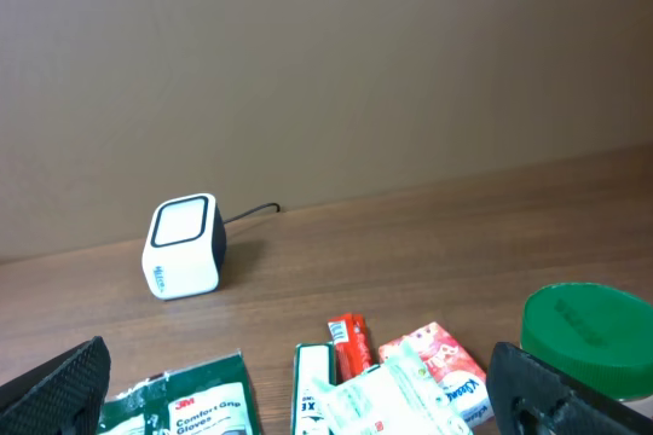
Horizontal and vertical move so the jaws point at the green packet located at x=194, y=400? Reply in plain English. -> 3.3 inches to the left and 7.6 inches down in the gripper frame.
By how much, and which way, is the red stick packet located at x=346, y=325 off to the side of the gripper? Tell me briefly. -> Best guess: 1.7 inches to the right.
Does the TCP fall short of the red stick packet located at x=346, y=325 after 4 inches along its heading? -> yes
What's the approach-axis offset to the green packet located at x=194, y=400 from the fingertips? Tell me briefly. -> Roughly 5.9 inches.
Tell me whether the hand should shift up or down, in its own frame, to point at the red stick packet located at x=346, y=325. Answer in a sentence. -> In the gripper's own frame, pointing straight at the red stick packet located at x=346, y=325 requires the gripper to move down.
